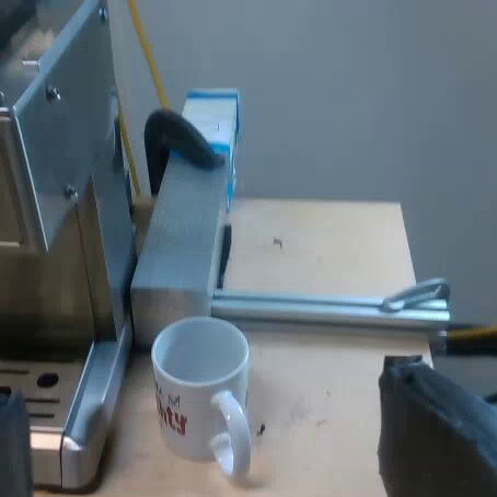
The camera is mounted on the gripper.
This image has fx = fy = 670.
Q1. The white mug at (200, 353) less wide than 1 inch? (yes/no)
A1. no

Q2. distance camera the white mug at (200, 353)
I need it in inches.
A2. 23.7

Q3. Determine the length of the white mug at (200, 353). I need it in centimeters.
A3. 12.1

